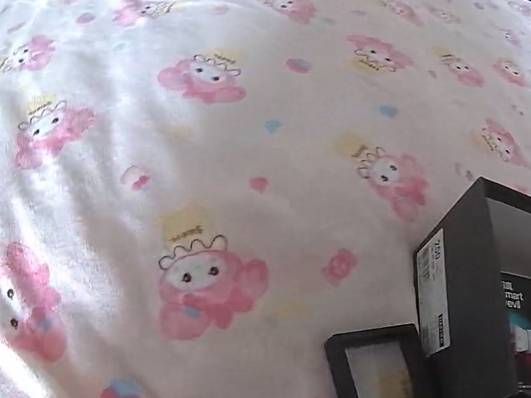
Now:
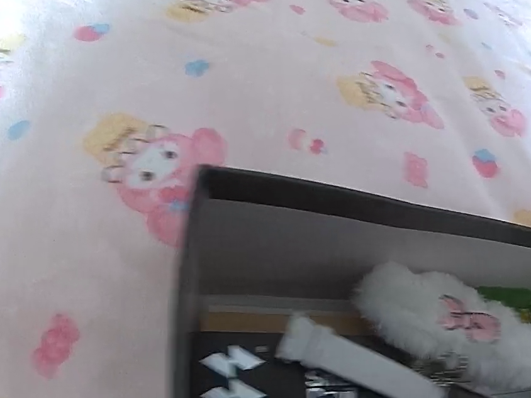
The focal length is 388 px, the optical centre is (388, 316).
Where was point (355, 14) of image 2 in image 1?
[466, 80]
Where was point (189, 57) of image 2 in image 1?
[380, 101]
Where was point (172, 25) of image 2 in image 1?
[360, 74]
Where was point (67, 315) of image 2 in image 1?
[348, 250]
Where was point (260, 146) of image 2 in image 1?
[440, 171]
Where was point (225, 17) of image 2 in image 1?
[393, 75]
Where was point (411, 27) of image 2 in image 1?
[500, 90]
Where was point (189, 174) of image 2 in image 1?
[407, 181]
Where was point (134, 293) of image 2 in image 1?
[390, 243]
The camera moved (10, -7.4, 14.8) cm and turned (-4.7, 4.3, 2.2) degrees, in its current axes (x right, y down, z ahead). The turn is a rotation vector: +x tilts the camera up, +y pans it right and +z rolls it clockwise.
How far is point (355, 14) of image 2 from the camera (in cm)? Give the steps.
In image 1: (466, 80)
Lens distortion: too large to triangulate
Depth ~ 31.4 cm
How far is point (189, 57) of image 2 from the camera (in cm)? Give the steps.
In image 1: (380, 101)
Lens distortion: too large to triangulate
Depth ~ 20.7 cm
